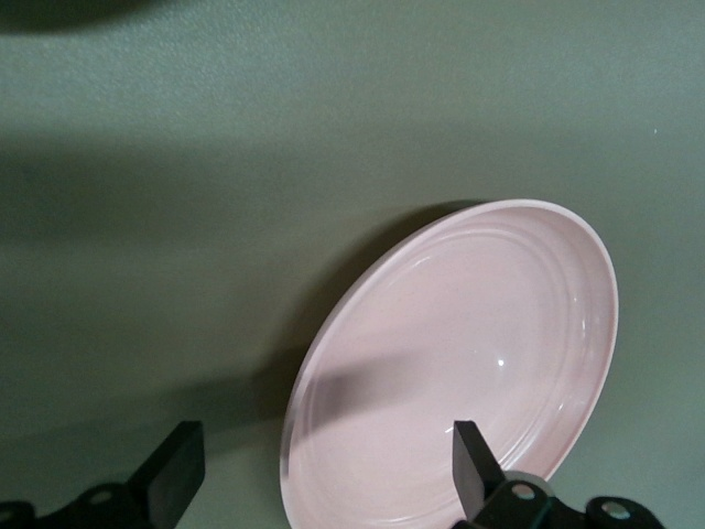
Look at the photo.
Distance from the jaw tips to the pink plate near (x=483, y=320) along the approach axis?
Roughly 52 mm

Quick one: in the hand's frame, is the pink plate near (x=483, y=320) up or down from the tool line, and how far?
Up by 32 mm

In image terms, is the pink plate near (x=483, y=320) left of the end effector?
No

